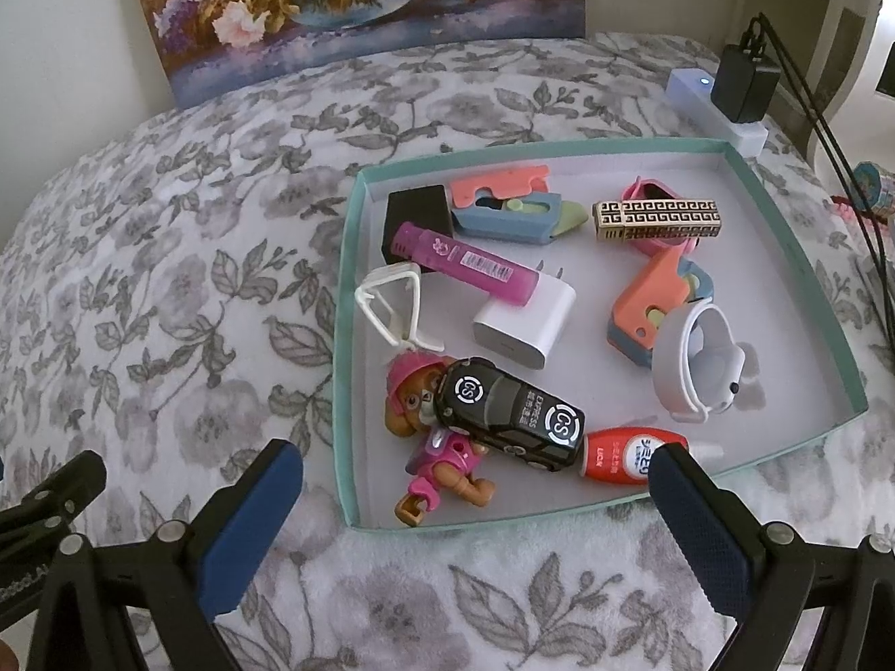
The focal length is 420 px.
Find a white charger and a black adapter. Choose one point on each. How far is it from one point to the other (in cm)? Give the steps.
White charger: pixel (522, 334), depth ~ 19.9 cm
Black adapter: pixel (744, 86), depth ~ 24.7 cm
Gap across the image ~ 28.1 cm
Depth gap = 24.7 - 19.9 = 4.8 cm
Distance = sqrt(gap across the image**2 + depth gap**2) = sqrt(28.1**2 + 4.8**2) = 28.5 cm
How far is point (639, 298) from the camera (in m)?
0.208
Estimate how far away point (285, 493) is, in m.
0.092
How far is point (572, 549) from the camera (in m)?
0.172
